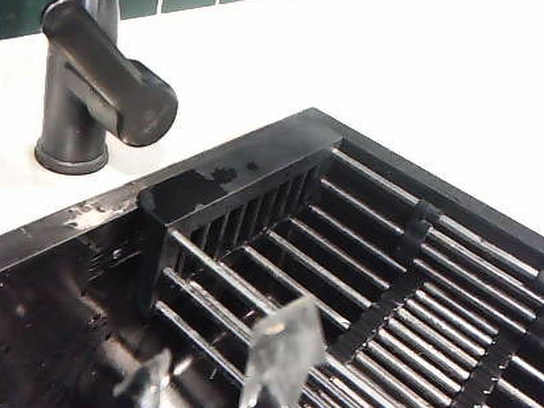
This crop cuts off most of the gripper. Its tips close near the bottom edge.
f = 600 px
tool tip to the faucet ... 9.2 inches
